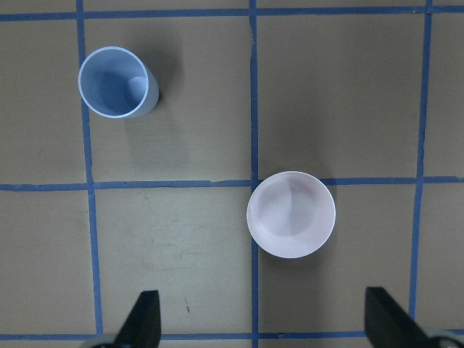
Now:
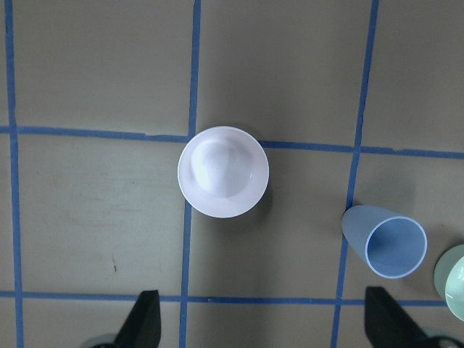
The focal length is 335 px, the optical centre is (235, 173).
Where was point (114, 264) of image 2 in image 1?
[187, 305]
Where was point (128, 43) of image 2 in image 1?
[191, 97]
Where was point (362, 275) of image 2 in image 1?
[434, 306]
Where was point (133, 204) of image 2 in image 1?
[202, 248]
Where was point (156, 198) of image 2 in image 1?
[224, 240]
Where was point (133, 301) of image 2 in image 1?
[207, 340]
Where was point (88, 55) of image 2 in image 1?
[155, 111]
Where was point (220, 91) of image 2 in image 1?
[280, 135]
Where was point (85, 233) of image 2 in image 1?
[159, 278]
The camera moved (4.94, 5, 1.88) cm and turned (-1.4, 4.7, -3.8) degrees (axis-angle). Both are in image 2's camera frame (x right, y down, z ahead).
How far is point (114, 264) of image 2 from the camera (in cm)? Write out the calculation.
In image 1: (187, 305)
Lens distortion: small
Corrected for the turn = (187, 305) rotated by (1.4, -4.7, 3.8) degrees = (151, 293)
Parallax in x = 151 − 114 = 37 px
Pixels from centre = 151 − 235 = -84 px
Depth = (focal length × move right − pixels from centre × move ahead) ÷ parallax = (335 × 4.94 − (-84) × 1.88) ÷ 37 = (1654.9 − (-157.92)) ÷ 37 = 1812.82 ÷ 37 = 49.0 cm
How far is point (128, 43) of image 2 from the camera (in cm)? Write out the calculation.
In image 1: (191, 97)
Lens distortion: small
Corrected for the turn = (191, 97) rotated by (1.4, -4.7, 3.8) degrees = (168, 84)
Parallax in y = 84 − 43 = 41 px
Pixels from centre = 84 − 173 = -89 px
Depth = (focal length × move down − pixels from centre × move ahead) ÷ parallax = (335 × 5 − (-89) × 1.88) ÷ 41 = (1675 − (-167.32)) ÷ 41 = 1842.32 ÷ 41 = 44.9 cm
